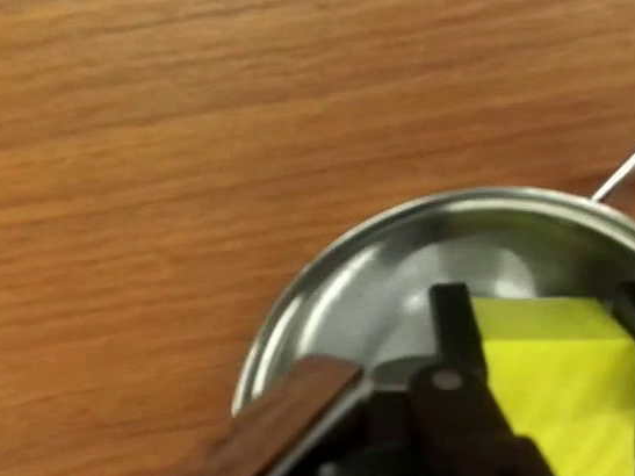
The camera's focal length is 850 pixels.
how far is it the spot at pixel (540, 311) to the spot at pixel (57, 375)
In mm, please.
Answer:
112 mm
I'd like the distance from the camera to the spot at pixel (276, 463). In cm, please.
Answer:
11 cm
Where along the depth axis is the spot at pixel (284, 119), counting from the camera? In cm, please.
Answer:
19 cm
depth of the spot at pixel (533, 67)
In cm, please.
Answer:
18 cm
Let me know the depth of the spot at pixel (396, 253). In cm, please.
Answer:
18 cm
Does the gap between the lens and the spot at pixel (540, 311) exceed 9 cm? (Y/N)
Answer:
Y
